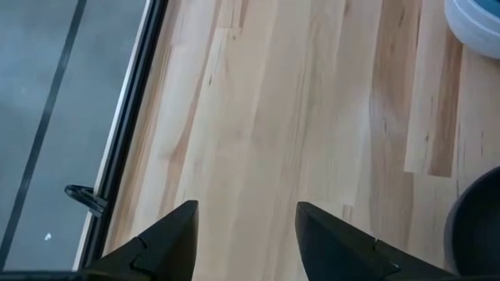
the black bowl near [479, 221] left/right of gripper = right
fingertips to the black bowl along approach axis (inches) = 5
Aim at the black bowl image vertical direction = down
